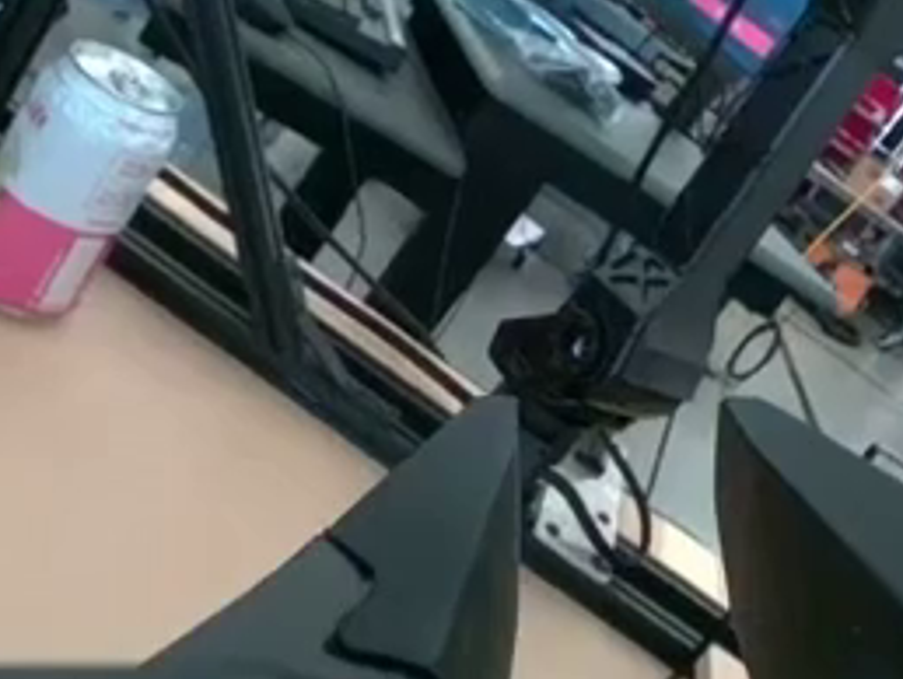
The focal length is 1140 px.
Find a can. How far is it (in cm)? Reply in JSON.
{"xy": [85, 148], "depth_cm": 49.2}
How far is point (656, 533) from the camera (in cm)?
73.8
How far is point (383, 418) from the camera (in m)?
0.637
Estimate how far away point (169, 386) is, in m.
0.565
